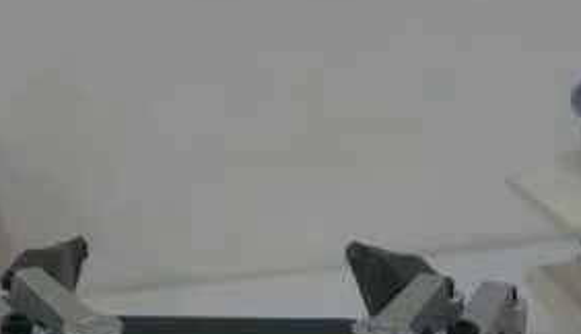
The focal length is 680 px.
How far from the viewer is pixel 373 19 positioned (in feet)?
2.169

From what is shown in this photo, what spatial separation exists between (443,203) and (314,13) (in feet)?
0.756

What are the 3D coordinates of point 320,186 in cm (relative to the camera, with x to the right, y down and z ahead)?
(2.8, 1.8, 70.1)

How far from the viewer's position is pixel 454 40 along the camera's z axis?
0.673 metres

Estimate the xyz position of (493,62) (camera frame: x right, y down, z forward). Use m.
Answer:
(0.194, -0.102, 0.681)

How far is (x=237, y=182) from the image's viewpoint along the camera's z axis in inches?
27.35

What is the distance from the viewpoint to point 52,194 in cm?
68.6

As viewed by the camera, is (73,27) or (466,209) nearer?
(73,27)

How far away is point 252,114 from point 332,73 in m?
0.089

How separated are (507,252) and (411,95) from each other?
18.0 centimetres

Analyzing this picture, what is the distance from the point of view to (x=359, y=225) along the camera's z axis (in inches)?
28.11

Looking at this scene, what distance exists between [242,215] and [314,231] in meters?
0.075

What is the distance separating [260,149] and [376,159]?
0.378 feet

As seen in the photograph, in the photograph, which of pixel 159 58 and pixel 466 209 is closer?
pixel 159 58

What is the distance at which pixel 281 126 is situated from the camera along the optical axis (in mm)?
683

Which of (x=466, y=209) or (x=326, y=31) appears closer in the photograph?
(x=326, y=31)

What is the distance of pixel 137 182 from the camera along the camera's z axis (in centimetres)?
68.8

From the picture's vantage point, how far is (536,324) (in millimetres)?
586

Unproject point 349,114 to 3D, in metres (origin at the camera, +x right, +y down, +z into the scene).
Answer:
(0.056, -0.053, 0.684)

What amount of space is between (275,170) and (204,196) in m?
0.077

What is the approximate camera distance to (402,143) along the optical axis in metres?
0.695
